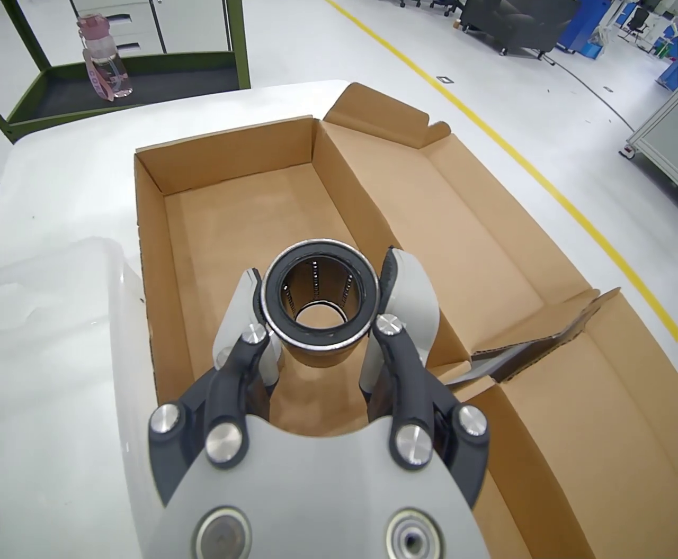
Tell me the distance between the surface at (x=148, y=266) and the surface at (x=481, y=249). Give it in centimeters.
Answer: Approximately 35.0 cm.
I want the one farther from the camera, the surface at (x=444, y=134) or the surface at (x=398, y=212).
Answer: The surface at (x=444, y=134).
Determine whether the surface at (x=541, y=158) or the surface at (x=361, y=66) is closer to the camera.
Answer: The surface at (x=541, y=158).
